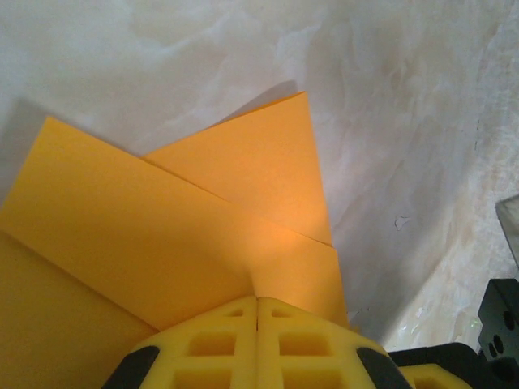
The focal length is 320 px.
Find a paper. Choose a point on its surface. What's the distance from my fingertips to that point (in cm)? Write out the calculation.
Where the fingertips would meet: at (256, 313), depth ≈ 9.4 cm
Paper: at (166, 249), depth ≈ 7.4 cm
Ahead = object depth - fingertip depth = 7.4 - 9.4 = -2.0 cm
Right of the fingertips ≈ -2.1 cm
Down from the fingertips ≈ -2.2 cm
Straight-line distance = √(ahead² + right² + down²) = √((-2.0)² + (-2.1)² + (-2.2)²) = 3.6 cm
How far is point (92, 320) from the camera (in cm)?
6.5
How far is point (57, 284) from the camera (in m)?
0.060
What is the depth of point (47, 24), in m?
0.054
